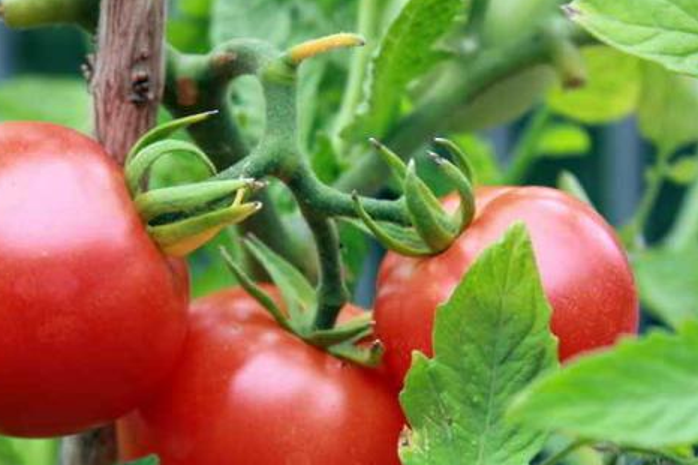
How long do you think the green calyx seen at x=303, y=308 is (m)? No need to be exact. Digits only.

0.05

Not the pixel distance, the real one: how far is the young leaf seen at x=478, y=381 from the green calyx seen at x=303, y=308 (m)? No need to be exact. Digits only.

0.10

